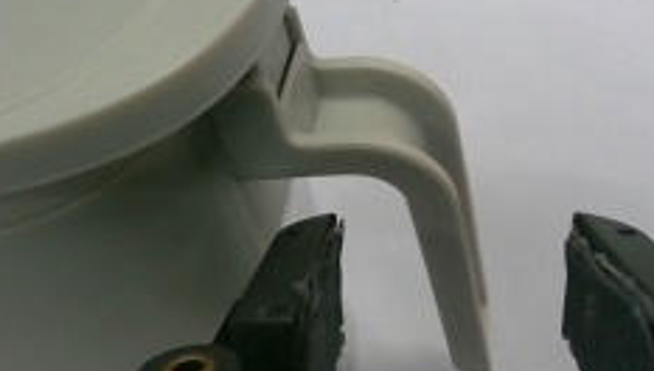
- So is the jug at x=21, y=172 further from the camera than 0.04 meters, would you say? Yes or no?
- yes
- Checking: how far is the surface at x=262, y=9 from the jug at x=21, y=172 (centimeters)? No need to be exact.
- 4 centimeters
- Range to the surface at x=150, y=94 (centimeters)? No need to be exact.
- 8 centimeters
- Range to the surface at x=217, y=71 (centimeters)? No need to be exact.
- 8 centimeters
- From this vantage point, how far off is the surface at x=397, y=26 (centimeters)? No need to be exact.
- 29 centimeters
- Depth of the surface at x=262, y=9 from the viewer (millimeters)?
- 87 millimeters
